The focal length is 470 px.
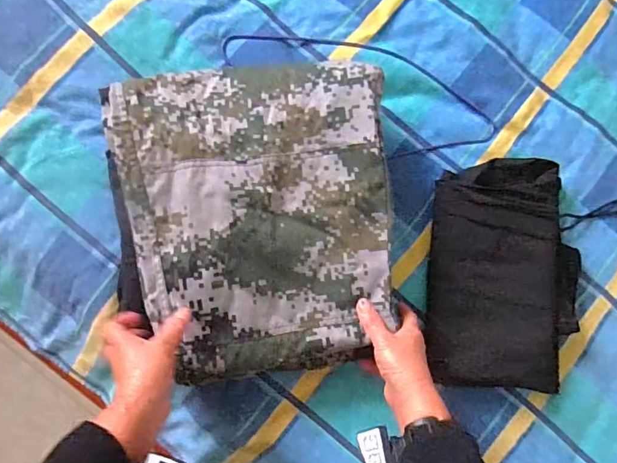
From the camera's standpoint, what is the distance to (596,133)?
671 millimetres

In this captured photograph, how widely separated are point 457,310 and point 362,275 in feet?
0.55

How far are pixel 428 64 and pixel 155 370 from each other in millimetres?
523

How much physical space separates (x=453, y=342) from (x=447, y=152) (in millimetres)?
258

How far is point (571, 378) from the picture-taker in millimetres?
627

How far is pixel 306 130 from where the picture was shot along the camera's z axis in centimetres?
53.8

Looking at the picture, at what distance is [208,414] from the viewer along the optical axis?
57.5cm

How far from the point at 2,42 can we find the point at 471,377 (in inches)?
28.64

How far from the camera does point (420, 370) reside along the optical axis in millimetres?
472

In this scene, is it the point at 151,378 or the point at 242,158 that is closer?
the point at 151,378

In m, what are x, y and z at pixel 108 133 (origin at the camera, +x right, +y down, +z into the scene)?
(-0.217, -0.106, 0.504)

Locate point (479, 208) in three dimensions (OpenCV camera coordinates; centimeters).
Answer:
(22.2, -3.0, 60.5)

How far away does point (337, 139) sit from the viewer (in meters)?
0.54

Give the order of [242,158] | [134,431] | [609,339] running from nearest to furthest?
1. [134,431]
2. [242,158]
3. [609,339]

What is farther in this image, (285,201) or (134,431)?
(285,201)

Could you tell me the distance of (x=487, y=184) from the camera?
613 millimetres

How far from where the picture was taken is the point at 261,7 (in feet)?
2.09

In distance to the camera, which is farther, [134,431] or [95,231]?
[95,231]

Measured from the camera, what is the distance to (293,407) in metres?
0.56

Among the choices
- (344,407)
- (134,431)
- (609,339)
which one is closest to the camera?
(134,431)

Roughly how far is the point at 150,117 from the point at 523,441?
2.017 ft

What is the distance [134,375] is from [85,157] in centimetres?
29.5

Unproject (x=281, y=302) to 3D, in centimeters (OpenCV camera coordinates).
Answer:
(-3.0, 8.0, 52.1)
